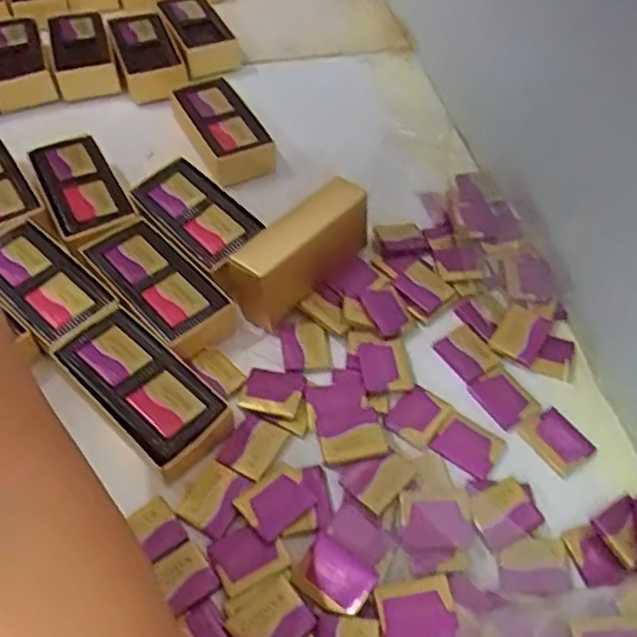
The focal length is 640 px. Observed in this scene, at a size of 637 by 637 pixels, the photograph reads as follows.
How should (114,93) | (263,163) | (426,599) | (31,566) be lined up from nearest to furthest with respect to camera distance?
(31,566) < (426,599) < (263,163) < (114,93)

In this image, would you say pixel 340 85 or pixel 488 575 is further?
pixel 340 85

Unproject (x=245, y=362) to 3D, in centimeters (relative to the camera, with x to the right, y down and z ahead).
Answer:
(-5.0, 3.0, 44.5)

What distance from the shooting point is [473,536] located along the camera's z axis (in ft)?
1.20

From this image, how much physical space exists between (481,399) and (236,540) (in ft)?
0.60

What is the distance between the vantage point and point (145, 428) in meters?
0.38

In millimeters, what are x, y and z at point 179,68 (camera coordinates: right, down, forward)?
(-135, -242, 622)

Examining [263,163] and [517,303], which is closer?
[517,303]

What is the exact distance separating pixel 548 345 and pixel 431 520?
0.16 m

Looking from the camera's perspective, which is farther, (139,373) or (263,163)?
(263,163)

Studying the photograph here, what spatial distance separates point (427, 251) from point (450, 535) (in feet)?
0.75

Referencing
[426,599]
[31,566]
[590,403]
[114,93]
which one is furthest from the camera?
[114,93]

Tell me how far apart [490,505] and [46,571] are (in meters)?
0.26

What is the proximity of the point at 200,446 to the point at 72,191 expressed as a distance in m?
0.25

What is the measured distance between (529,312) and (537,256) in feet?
0.18

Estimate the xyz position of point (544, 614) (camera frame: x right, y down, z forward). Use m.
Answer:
(0.120, 0.156, 0.340)

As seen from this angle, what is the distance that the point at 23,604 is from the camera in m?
0.19

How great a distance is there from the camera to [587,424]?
419 mm

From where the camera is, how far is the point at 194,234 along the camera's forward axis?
1.580 ft

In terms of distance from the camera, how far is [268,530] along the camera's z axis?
1.209 feet

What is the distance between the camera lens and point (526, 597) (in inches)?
13.68

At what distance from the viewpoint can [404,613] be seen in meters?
0.33

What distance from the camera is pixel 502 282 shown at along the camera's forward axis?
482 millimetres
